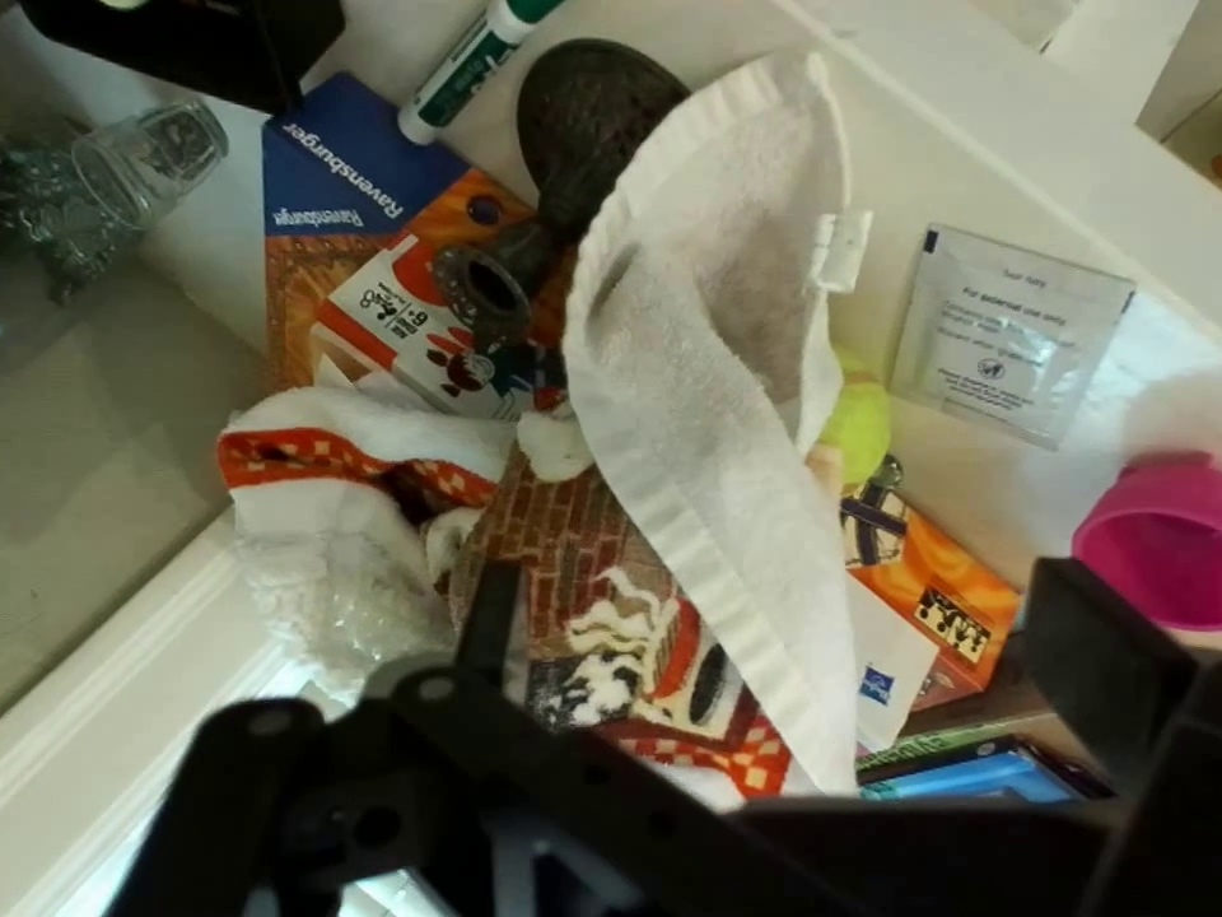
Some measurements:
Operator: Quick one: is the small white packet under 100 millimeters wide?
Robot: yes
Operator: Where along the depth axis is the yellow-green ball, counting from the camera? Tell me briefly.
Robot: Roughly 326 millimeters.
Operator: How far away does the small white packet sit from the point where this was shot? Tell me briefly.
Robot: Roughly 313 millimeters.
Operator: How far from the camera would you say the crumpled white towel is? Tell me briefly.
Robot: Around 283 millimeters.
